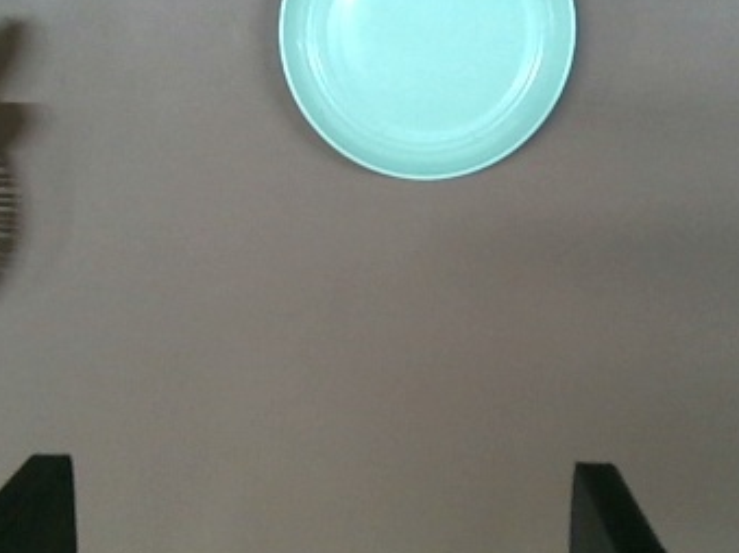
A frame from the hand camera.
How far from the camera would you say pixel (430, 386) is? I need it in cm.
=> Estimated at 66.4 cm.
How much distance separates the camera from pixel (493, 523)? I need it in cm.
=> The depth is 70.2 cm.
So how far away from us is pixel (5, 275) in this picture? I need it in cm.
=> 63.9 cm.
